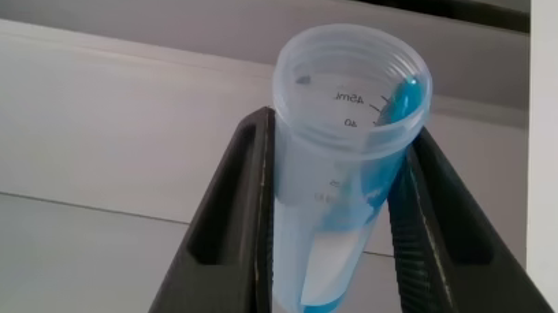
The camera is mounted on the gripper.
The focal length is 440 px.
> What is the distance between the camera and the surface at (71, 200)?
42.5 inches.
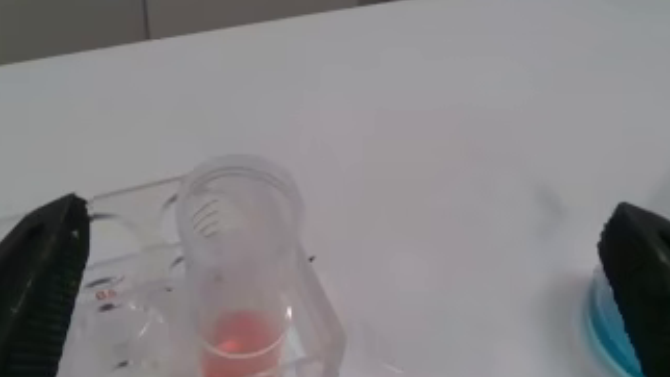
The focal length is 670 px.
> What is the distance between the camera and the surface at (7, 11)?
45.0 inches.
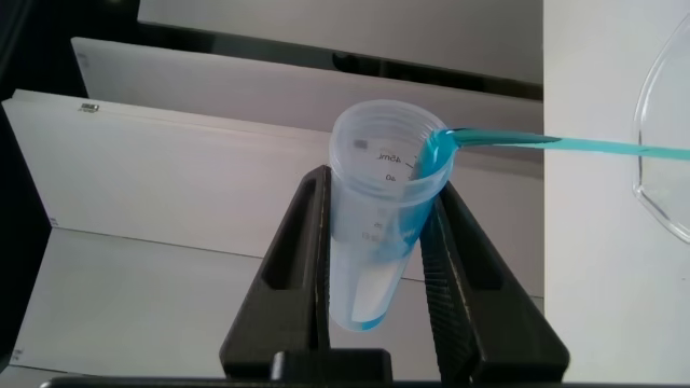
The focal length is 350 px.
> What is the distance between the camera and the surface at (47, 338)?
41.9 inches.
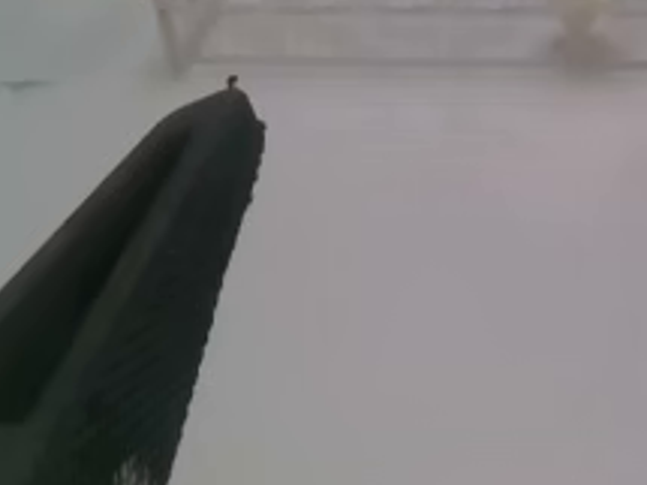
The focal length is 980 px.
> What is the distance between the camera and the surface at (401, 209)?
13.9 inches.
